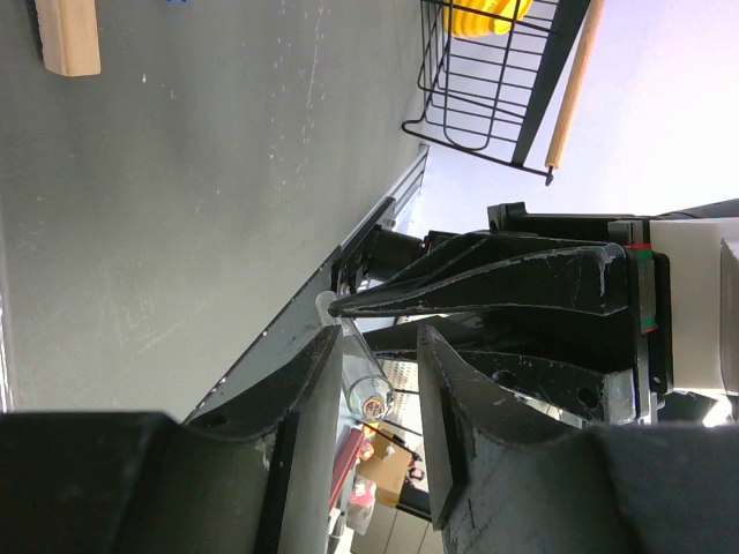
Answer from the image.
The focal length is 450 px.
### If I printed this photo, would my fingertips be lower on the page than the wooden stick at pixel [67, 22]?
yes

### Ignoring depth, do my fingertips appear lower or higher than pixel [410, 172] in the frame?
lower

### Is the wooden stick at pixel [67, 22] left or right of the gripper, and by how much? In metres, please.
left 0.087 m

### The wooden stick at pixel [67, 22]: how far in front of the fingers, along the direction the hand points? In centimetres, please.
approx. 5.2 cm

